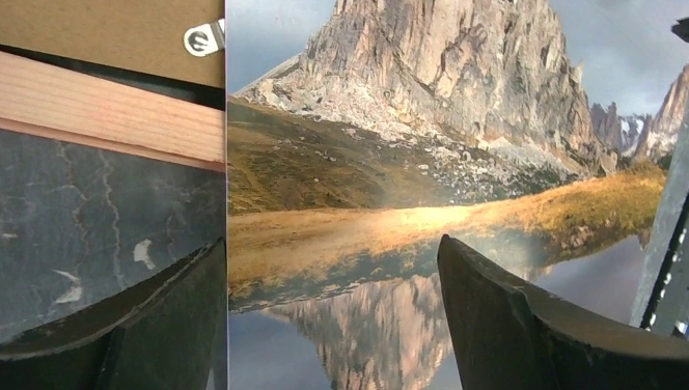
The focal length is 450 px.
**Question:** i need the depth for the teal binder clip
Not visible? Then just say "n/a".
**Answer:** n/a

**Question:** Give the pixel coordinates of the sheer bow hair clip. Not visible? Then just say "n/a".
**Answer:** n/a

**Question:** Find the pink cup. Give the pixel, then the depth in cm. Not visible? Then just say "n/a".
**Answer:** n/a

**Question:** Depth check: which is nearer the camera, the point at (67, 207) or the point at (508, 293)?
**Answer:** the point at (508, 293)

